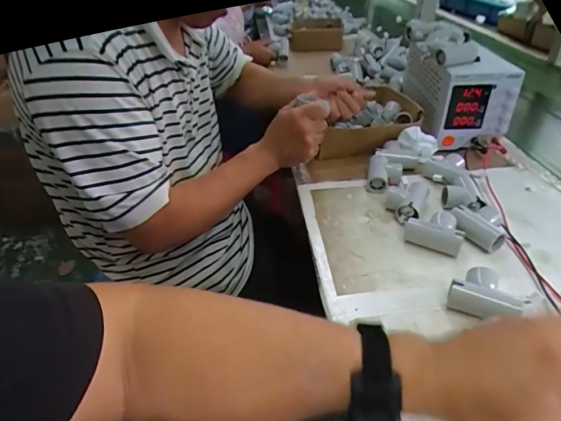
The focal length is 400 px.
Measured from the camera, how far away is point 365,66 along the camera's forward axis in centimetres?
108.6

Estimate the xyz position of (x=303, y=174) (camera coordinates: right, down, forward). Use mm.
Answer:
(43, -67, 755)

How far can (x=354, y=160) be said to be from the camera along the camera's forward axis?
0.77 metres

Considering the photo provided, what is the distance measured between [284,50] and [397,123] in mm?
671

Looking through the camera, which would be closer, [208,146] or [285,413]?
[285,413]

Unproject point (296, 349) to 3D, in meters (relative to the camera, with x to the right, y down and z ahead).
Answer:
(0.012, 0.100, 0.292)

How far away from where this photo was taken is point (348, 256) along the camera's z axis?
0.56 metres

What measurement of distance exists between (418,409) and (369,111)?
64.4 centimetres

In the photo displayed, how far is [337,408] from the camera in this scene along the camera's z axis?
0.996 feet

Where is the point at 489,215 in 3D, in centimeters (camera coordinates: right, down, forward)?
(30.4, 0.8, 58.7)

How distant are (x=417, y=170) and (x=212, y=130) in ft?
1.33

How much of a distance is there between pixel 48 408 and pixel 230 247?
0.56 m

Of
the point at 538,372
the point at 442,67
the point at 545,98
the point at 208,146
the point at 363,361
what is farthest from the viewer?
the point at 545,98

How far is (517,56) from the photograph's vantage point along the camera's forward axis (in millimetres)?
1351

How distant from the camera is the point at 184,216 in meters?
0.64

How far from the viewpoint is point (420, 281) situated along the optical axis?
51.0 centimetres

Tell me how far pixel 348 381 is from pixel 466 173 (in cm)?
49.6

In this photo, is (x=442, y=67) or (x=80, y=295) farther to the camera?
(x=442, y=67)

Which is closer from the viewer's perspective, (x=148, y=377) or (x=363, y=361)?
(x=148, y=377)

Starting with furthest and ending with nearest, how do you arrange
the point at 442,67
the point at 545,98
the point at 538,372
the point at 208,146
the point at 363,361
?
the point at 545,98
the point at 208,146
the point at 442,67
the point at 363,361
the point at 538,372

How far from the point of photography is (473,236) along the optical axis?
0.55 metres

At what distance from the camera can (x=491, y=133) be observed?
75.7cm

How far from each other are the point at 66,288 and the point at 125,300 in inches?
1.60
